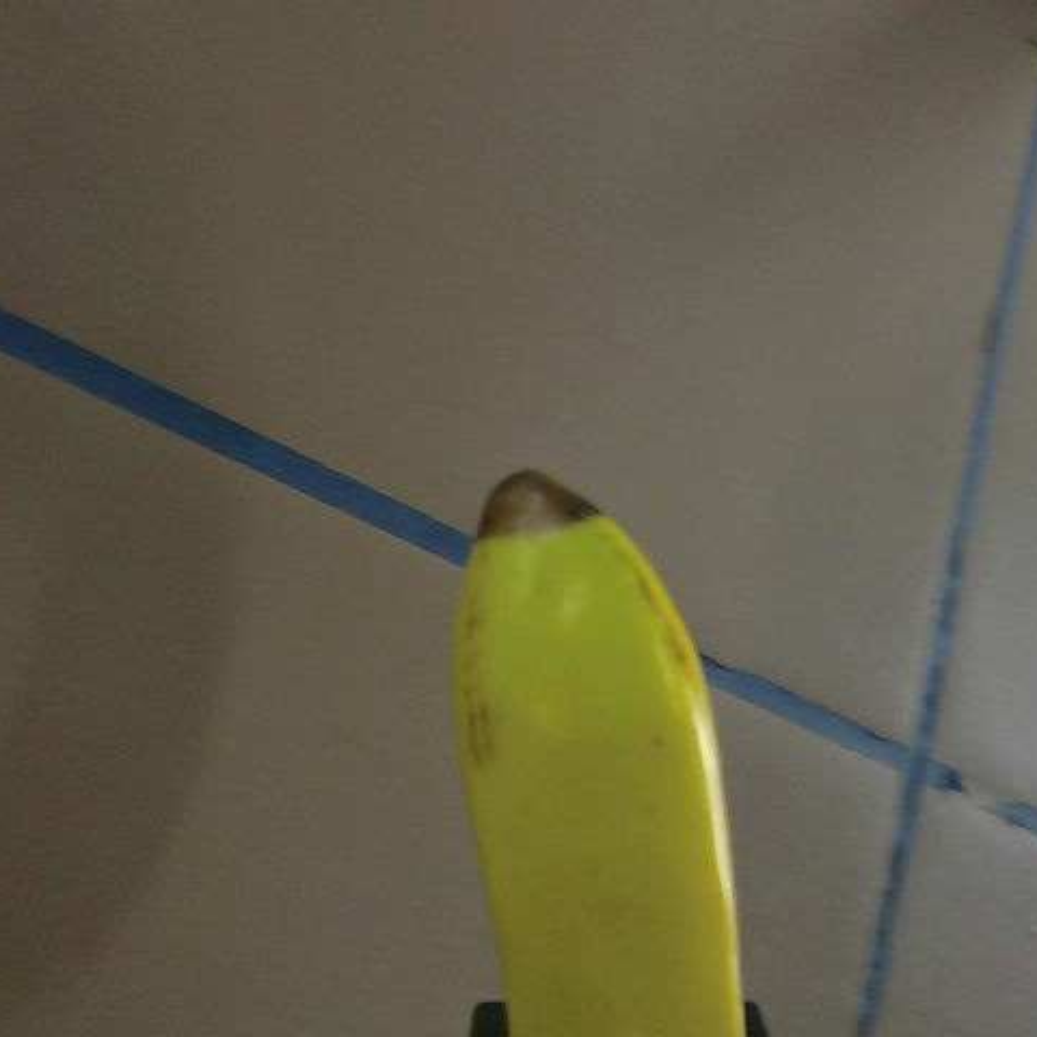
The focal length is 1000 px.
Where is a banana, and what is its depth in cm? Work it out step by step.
Location: (582, 701)
Edge pixels: (464, 774), (715, 743)
Apparent size = sqrt((715 - 464)^2 + (774 - 743)^2) = 253 px
Actual size ≈ 3.4 cm
Distance from the camera = focal length * actual size / apparent size = 1000 * 3.4 / 253 = 13.4 cm
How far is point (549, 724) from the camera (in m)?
0.130
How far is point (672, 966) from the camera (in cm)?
12.8
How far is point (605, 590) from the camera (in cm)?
12.9
